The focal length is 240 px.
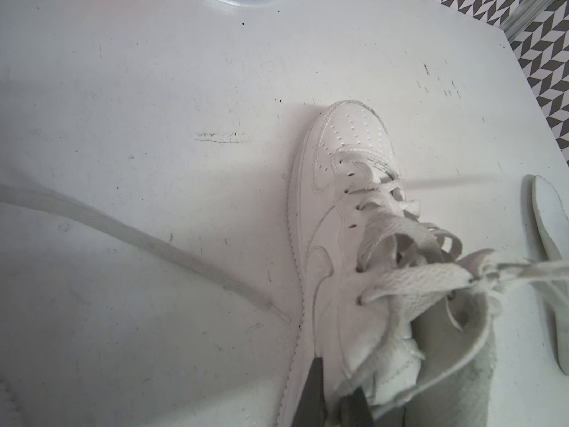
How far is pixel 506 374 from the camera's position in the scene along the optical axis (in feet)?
0.682

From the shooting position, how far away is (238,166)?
8.05 inches

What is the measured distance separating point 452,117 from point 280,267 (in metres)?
0.335

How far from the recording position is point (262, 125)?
22.5 cm

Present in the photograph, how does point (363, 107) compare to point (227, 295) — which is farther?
point (363, 107)

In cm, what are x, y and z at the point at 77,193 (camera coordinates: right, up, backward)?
(-12.7, 1.1, -16.8)

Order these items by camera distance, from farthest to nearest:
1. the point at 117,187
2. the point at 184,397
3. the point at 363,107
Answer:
the point at 363,107 → the point at 117,187 → the point at 184,397

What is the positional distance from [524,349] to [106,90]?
0.451m

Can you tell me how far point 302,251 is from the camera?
0.154 m

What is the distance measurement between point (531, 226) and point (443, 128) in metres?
0.185

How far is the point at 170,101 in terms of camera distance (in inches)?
8.21

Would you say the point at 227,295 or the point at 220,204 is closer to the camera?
the point at 227,295

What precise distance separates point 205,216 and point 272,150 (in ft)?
0.266

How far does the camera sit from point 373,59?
1.031 ft

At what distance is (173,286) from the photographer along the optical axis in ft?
0.532

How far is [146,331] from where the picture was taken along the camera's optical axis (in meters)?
0.151

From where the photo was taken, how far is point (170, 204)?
0.180 meters

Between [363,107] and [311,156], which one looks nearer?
[311,156]

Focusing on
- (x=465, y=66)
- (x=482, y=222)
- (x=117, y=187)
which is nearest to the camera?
(x=117, y=187)

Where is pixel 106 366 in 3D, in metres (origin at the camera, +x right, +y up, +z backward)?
(-0.097, -0.079, -0.141)

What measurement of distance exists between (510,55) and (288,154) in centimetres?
61.9

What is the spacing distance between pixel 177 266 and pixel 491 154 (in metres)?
0.430

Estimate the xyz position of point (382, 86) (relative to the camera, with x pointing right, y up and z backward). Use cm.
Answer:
(12.8, 15.3, -30.1)
